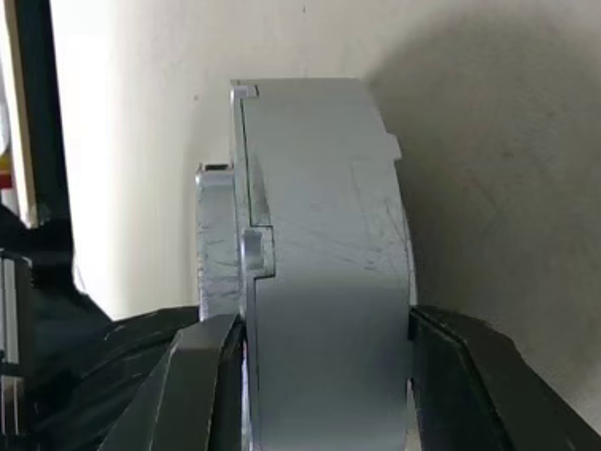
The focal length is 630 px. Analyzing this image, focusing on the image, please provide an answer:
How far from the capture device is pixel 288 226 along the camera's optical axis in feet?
0.310

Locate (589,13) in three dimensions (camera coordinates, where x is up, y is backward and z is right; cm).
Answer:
(3.3, -10.4, 4.5)

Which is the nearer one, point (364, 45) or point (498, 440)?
point (498, 440)

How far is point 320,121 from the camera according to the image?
4.31 inches

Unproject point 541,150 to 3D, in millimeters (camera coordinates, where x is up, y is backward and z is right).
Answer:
(13, -112, 41)

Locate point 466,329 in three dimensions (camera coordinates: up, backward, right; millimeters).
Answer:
(-14, -86, 23)

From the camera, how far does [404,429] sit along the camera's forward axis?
102 mm

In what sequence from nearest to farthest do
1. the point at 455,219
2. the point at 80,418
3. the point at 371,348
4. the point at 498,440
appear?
the point at 498,440
the point at 371,348
the point at 455,219
the point at 80,418

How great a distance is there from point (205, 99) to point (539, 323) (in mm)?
175

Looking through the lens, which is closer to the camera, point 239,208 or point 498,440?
point 498,440

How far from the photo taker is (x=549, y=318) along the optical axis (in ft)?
0.379

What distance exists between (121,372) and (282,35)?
11.3 centimetres

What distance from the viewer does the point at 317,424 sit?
0.100m

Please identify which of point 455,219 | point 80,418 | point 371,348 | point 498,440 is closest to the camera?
point 498,440

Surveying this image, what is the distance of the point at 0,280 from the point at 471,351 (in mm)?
158

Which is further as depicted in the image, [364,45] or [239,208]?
[364,45]

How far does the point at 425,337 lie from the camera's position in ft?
0.299

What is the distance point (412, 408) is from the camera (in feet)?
0.372

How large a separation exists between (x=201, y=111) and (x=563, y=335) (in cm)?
18.6

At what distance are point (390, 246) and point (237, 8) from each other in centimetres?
14.8

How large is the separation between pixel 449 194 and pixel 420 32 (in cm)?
3.5

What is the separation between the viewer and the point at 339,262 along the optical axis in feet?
0.303

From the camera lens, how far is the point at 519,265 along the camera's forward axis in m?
0.119
